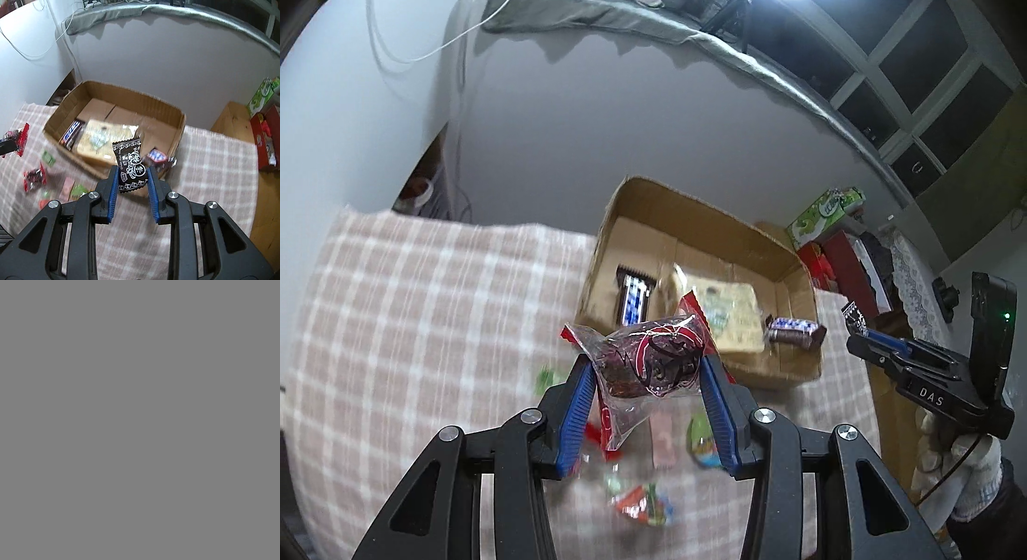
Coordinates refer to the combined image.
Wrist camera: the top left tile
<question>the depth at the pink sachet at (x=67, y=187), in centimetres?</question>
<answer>23.5 centimetres.</answer>
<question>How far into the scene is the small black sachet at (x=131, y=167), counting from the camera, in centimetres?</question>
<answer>11.5 centimetres.</answer>
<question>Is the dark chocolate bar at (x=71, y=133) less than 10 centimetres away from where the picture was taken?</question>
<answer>No.</answer>
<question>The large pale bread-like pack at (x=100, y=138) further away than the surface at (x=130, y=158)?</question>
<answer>Yes.</answer>
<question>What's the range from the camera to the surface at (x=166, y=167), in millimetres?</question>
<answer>183 millimetres.</answer>
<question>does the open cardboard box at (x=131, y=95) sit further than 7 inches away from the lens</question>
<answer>Yes.</answer>
